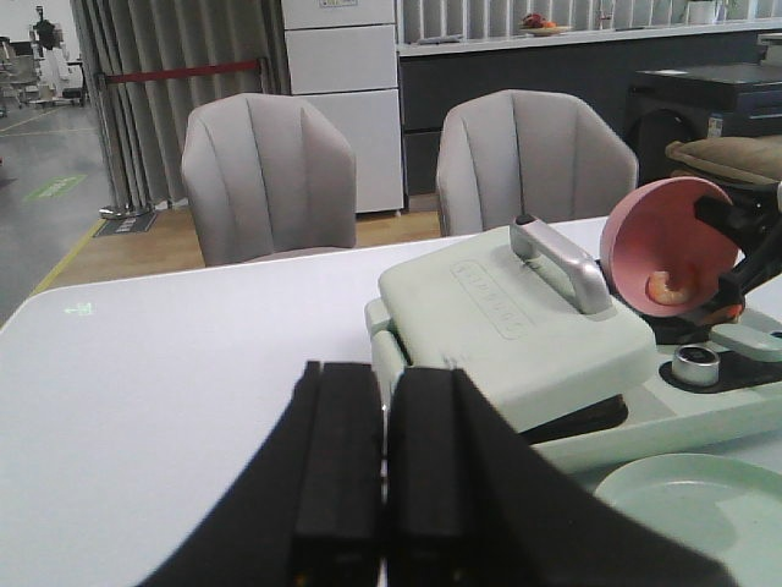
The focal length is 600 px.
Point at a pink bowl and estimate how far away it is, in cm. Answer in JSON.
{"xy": [653, 232], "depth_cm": 56.5}
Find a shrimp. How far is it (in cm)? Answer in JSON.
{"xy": [661, 292], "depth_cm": 55.8}
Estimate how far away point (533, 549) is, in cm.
6.1
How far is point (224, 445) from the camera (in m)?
0.534
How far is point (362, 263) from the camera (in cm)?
90.9
